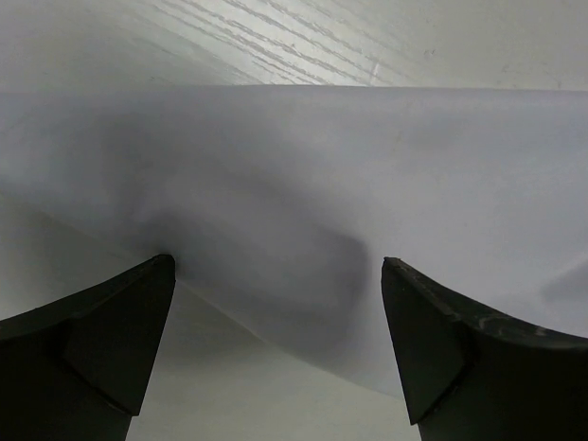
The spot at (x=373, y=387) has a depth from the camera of 203 millimetres.
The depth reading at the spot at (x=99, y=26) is 120 millimetres.
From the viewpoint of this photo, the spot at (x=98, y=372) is 92 millimetres away.
